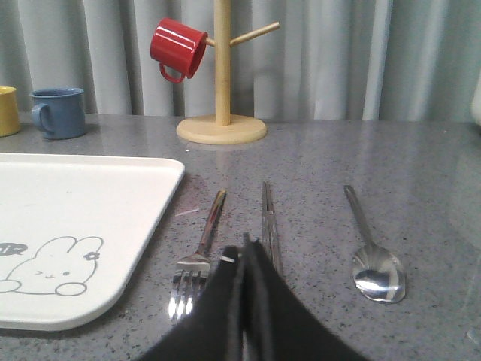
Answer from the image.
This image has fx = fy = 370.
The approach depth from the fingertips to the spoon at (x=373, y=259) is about 139 mm.
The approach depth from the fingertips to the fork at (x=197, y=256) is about 141 mm.
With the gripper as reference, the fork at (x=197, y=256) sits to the left.
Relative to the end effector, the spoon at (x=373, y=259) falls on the right.
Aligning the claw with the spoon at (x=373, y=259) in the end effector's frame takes 97 mm to the right and 87 mm down.
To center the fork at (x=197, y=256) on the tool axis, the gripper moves 35 mm to the left and 87 mm down.
